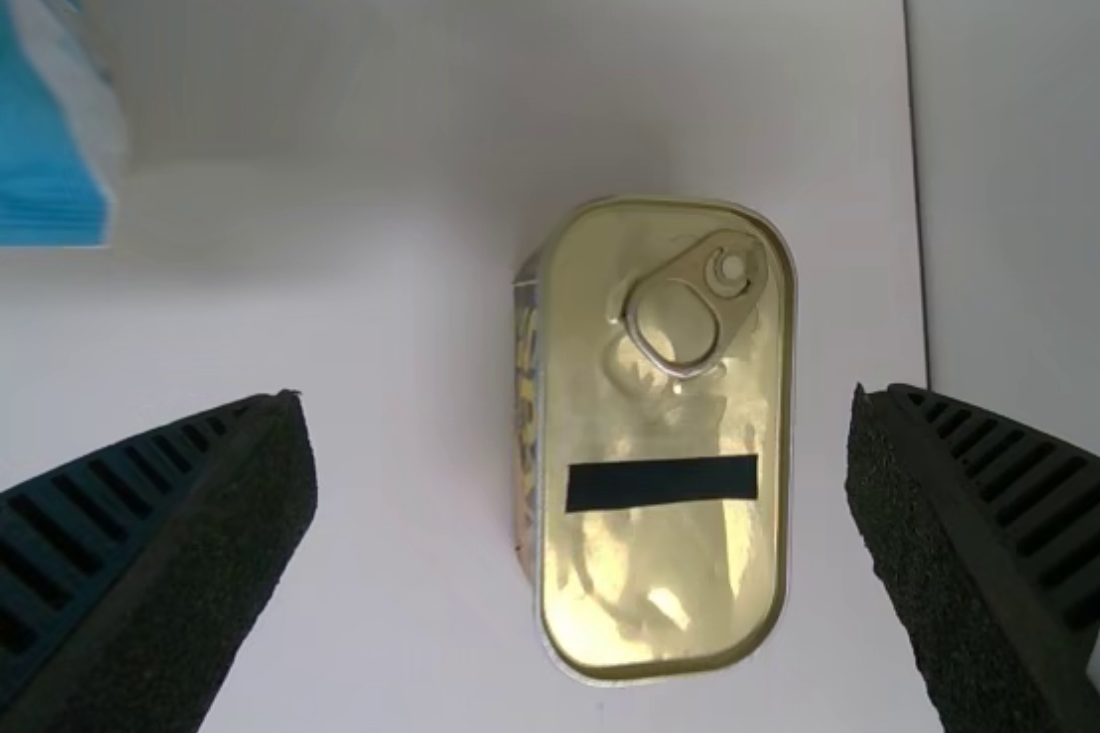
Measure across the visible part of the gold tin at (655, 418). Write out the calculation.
Physical span ≈ 9.2 cm
Edge pixels: (655, 199), (655, 676)
Span in pixels = 676 − 199 = 477 px
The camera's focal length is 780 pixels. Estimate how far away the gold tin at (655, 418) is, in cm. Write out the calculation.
Depth = focal length × physical span / span in pixels = 780 × 9.2 / 477 = 15.0 cm
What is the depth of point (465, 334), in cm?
19.5
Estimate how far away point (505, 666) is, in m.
0.202
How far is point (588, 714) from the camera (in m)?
0.209
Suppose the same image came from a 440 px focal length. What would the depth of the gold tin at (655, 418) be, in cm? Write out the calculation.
Depth = focal length × physical span / span in pixels = 440 × 9.2 / 477 = 8.5 cm
